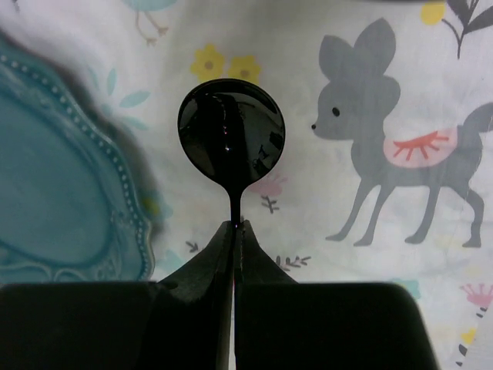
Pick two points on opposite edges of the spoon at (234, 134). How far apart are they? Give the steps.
Actual size ≈ 4.2 cm
Edge pixels: (201, 84), (263, 177)
Size in the image = √((263 − 201)² + (177 − 84)²) = 112 px
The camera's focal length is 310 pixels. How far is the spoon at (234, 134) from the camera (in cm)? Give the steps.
Distance = focal length × actual size ÷ size in the image = 310 × 4.2 ÷ 112 = 11.6 cm
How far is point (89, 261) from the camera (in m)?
0.212
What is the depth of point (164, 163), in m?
0.157
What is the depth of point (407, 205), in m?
0.142
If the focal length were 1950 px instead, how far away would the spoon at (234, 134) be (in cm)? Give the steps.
Distance = focal length × actual size ÷ size in the image = 1950 × 4.2 ÷ 112 = 73.1 cm
